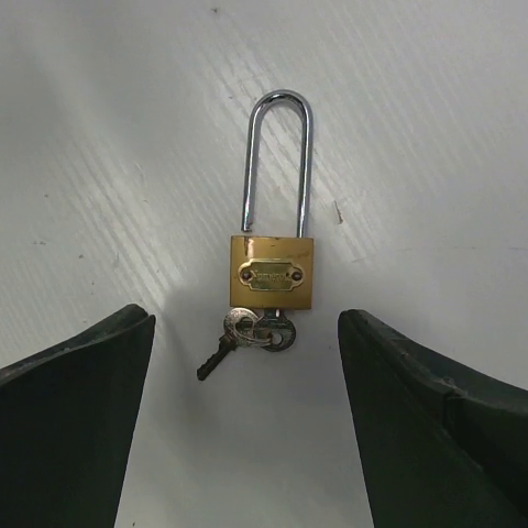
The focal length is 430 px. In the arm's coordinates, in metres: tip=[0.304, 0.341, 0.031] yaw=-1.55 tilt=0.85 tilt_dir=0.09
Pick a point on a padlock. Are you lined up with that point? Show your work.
Padlock: pixel (270, 266)
Where the gripper would land if lowered vertically: (245, 312)
Error right in the image ≈ 0.009 m
Error up in the image ≈ 0.017 m
Image right, in the arm's axes = (cos(yaw), sin(yaw)) = (cos(-1.55), sin(-1.55)) = (0.021, -1.000)
Image up, in the arm's axes = (-sin(yaw), cos(yaw)) = (1.000, 0.021)
Move = error right × image right + error up × image up = 0.009 × (0.021, -1.000) + 0.017 × (1.000, 0.021) = (0.017, -0.009) m
Goal = tip + move = (0.304, 0.341) + (0.017, -0.009) = (0.321, 0.332) m
Length of the move = √(0.017² + (-0.009)²) = 0.019 m
Lined up (within 0.02 m)? 0.019 < 0.02, so yes
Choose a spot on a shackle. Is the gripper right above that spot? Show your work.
Shackle: pixel (289, 98)
Where the gripper would land if lowered vertically: (245, 312)
Error right in the image ≈ 0.016 m
Error up in the image ≈ 0.079 m
Image right, in the arm's axes = (cos(yaw), sin(yaw)) = (cos(-1.55), sin(-1.55)) = (0.021, -1.000)
Image up, in the arm's axes = (-sin(yaw), cos(yaw)) = (1.000, 0.021)
Move = error right × image right + error up × image up = 0.016 × (0.021, -1.000) + 0.079 × (1.000, 0.021) = (0.079, -0.014) m
Goal = tip + move = (0.304, 0.341) + (0.079, -0.014) = (0.383, 0.327) m
Length of the move = √(0.079² + (-0.014)²) = 0.080 m
Lined up (within 0.02 m)? 0.080 ≥ 0.02, so no
